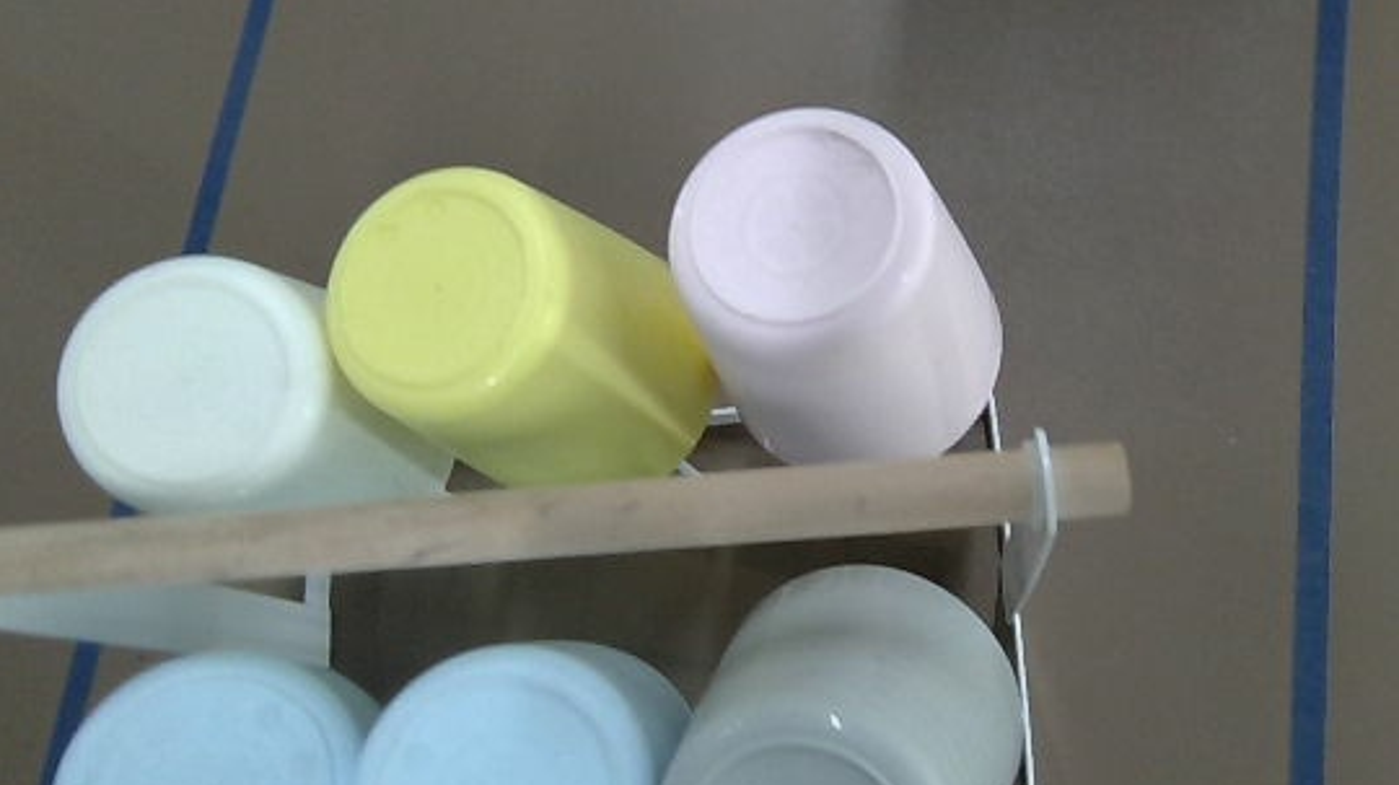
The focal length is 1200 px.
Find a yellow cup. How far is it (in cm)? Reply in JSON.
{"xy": [496, 317], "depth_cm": 24.9}
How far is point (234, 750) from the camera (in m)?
0.232
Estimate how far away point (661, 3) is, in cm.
44.7
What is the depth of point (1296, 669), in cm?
36.6
